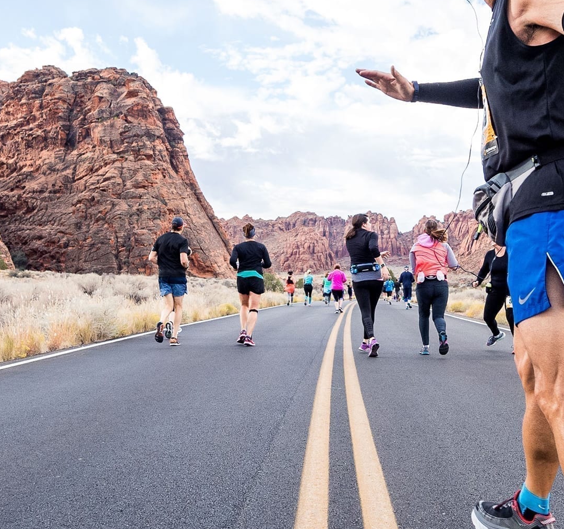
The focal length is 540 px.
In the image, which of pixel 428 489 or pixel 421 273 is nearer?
pixel 428 489

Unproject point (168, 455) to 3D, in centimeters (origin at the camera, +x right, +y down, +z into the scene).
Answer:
(-74, 125, 363)

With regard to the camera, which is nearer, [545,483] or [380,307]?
[545,483]

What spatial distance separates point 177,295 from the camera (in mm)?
10674

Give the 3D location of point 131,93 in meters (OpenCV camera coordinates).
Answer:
(-17.47, -20.11, 65.40)

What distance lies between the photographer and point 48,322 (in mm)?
10602

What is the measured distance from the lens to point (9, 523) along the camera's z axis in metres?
2.66

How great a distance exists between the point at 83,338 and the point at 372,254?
605 centimetres

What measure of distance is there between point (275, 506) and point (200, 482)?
59 centimetres

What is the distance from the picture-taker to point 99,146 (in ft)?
203

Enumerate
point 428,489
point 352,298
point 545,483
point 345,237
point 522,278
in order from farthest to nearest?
1. point 352,298
2. point 345,237
3. point 428,489
4. point 545,483
5. point 522,278

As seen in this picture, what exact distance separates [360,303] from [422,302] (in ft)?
3.49

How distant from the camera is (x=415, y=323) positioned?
16411mm

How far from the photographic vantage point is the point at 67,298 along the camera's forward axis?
14526 millimetres

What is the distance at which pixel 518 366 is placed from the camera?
2.09m

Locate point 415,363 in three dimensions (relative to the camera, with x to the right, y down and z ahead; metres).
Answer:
(1.95, 1.45, 7.79)

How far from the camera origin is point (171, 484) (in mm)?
3081

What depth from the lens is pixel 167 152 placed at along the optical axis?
215 ft

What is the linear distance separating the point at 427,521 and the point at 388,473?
25.7 inches

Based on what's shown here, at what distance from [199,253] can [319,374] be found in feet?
170

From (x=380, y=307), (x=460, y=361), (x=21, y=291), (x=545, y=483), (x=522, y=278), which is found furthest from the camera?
(x=380, y=307)

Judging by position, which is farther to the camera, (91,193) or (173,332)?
(91,193)

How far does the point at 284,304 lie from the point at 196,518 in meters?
28.2
